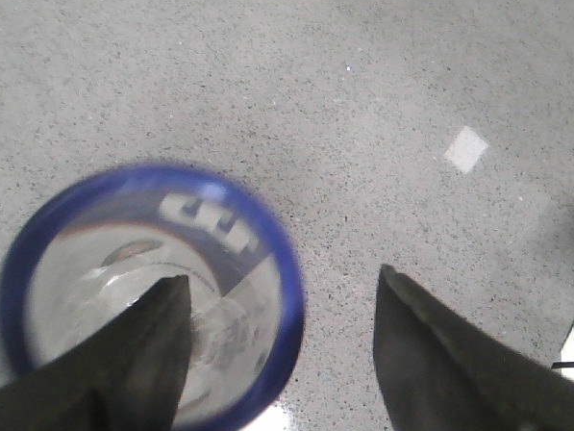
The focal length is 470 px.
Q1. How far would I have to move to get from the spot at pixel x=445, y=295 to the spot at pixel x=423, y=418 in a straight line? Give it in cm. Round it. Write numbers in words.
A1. Thirty centimetres.

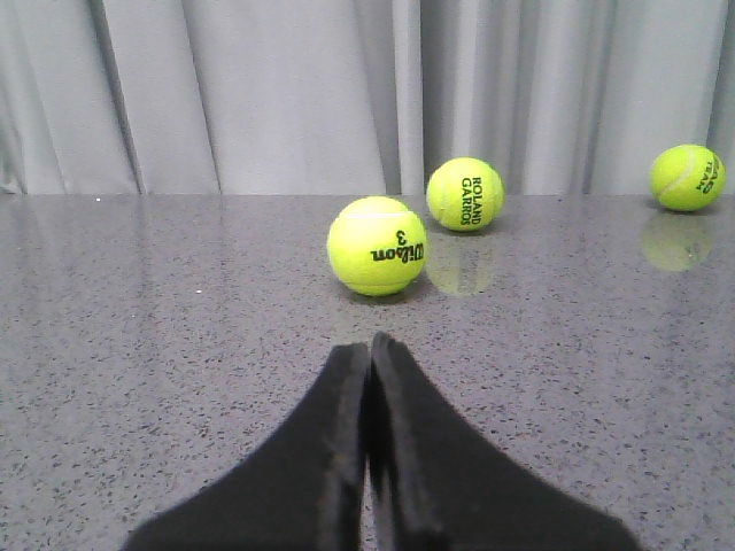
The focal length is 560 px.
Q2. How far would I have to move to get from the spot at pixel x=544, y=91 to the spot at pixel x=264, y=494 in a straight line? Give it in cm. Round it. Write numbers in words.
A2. Sixty-one centimetres.

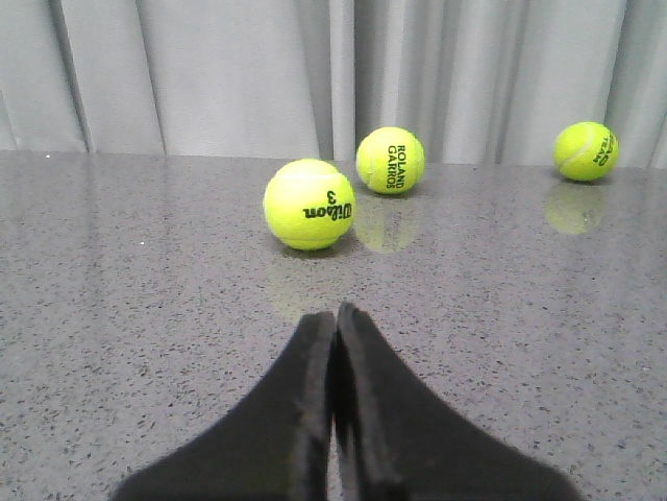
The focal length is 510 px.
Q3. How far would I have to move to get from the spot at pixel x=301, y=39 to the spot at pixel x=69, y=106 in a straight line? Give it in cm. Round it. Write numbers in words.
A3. Thirty centimetres.

